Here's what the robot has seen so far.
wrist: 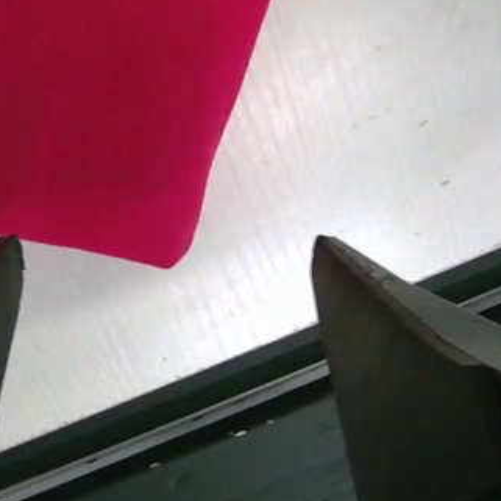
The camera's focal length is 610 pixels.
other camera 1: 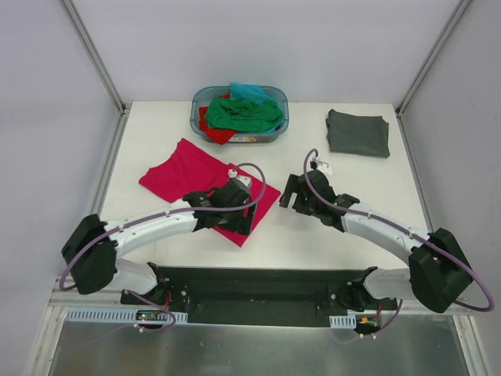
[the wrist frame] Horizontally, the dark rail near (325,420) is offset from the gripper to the right.
